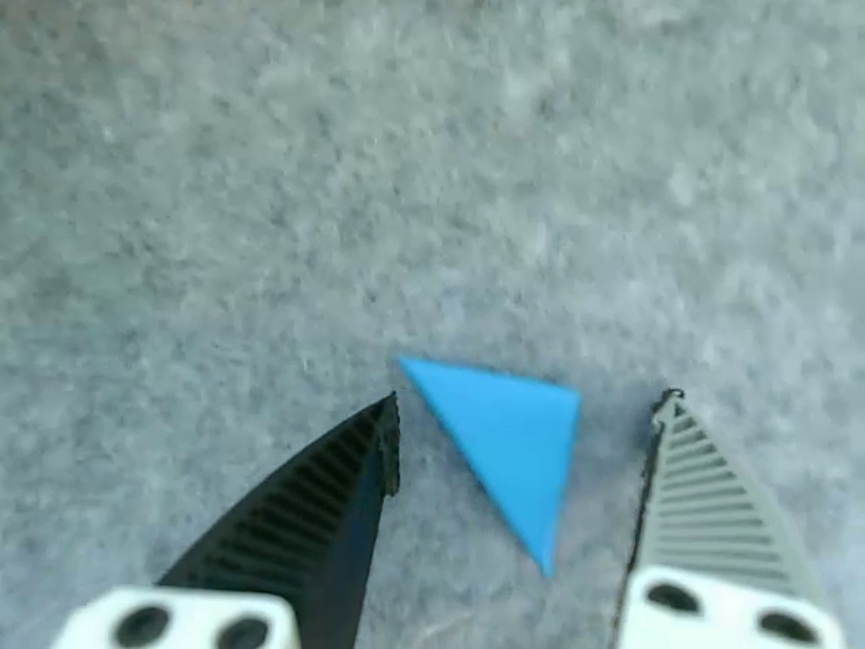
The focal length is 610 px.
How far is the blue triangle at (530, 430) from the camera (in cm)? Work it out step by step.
Actual size ≈ 2.3 cm
Edges: (474, 468), (579, 397)
Size in the image = √((579 − 474)² + (468 − 397)²) = 127 px
Depth = focal length × actual size ÷ size in the image = 610 × 2.3 ÷ 127 = 11.0 cm
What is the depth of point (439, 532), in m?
0.121
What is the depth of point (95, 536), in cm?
12.4
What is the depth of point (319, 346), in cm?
12.4
